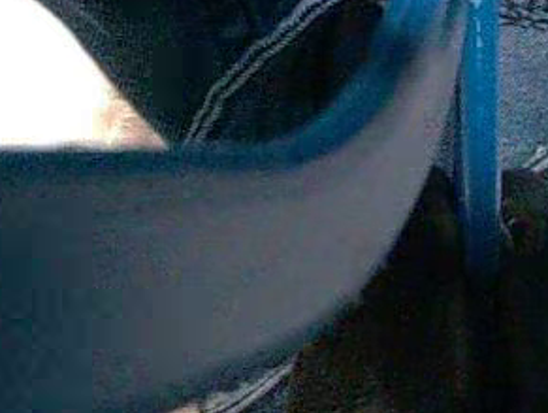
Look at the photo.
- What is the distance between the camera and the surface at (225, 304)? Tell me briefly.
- Depth: 60 millimetres.
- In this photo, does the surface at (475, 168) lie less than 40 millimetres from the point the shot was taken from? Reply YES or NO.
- NO.
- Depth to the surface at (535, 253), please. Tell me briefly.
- 69 millimetres from the camera.
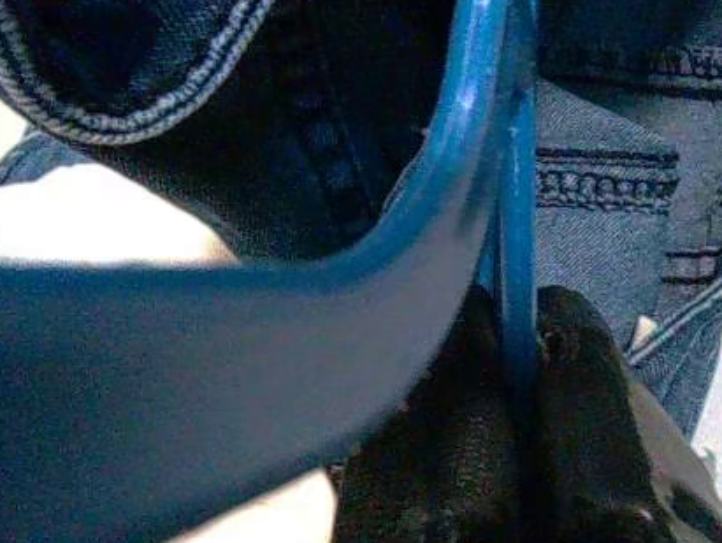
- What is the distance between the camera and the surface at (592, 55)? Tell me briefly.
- Depth: 208 millimetres.
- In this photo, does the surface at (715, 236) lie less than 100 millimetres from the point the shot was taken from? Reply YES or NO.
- NO.
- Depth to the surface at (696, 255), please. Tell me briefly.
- 191 millimetres from the camera.
